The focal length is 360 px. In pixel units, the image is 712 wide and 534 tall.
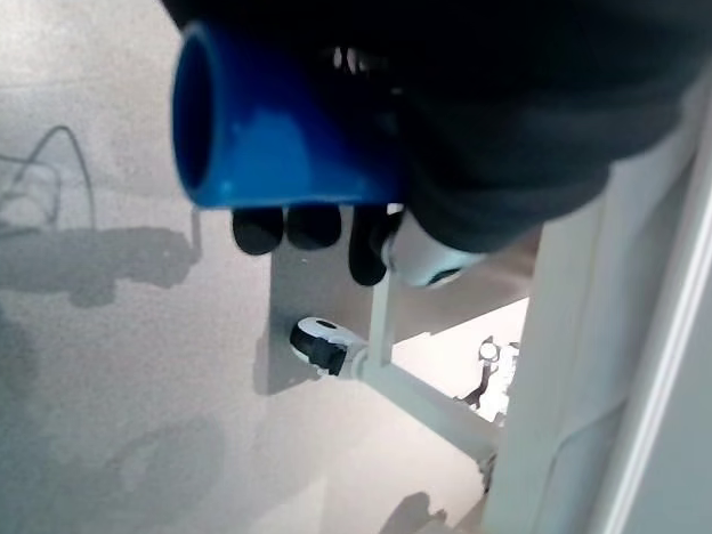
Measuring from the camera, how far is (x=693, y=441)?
18.1cm

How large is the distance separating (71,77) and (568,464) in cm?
60.4

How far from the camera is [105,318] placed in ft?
1.504

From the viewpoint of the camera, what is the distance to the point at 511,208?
71mm

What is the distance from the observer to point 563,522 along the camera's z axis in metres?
0.229

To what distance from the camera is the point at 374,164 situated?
0.084 meters

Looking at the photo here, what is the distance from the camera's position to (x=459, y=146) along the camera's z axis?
64mm

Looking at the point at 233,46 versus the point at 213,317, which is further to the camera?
the point at 213,317

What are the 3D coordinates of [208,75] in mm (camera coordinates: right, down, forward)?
(-30, -38, 74)

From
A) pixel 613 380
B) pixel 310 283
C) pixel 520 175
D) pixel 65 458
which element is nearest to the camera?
pixel 520 175

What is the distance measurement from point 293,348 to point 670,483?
0.495 meters

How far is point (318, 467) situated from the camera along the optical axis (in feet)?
2.426

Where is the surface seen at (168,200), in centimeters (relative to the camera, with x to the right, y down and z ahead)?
(-25.3, -9.0, 48.8)

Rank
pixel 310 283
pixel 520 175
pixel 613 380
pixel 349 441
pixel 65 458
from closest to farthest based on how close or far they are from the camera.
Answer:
pixel 520 175
pixel 613 380
pixel 65 458
pixel 310 283
pixel 349 441

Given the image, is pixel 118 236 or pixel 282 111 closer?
pixel 282 111

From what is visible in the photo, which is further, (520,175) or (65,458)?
(65,458)

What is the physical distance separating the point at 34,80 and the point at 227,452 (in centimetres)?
57.2

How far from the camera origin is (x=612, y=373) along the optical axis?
0.209 meters

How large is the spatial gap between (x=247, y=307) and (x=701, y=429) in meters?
0.536

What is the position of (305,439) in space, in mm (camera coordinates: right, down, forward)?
(-104, 348, 703)

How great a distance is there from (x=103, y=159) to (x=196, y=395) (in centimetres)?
35.1

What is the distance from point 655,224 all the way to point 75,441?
63.5 centimetres

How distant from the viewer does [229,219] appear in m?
0.539
